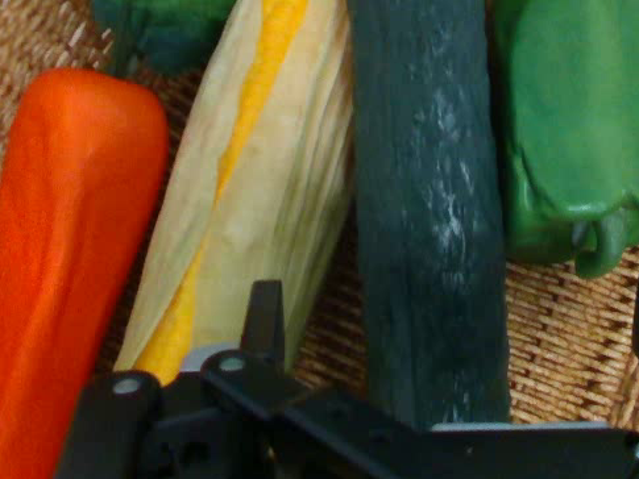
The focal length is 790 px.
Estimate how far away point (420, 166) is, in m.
0.194
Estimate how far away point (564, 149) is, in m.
0.206
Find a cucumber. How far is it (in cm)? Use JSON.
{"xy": [426, 158], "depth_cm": 19.3}
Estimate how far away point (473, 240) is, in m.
0.195
